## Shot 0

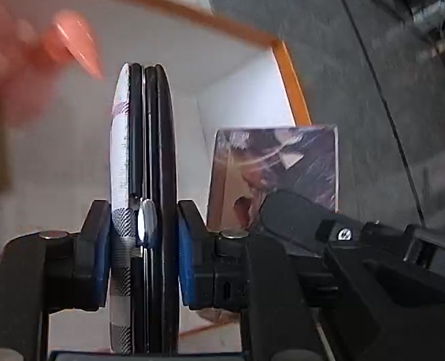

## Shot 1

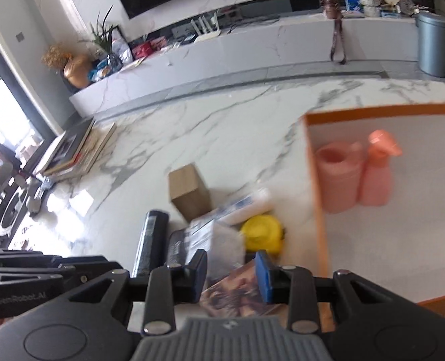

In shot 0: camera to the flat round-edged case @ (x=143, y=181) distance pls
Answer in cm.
13.7 centimetres
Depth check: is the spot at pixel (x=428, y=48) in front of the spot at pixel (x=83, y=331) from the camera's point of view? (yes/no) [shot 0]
no
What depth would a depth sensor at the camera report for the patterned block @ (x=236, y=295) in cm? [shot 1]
23.0 centimetres
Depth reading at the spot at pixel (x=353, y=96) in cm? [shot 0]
196.4 centimetres
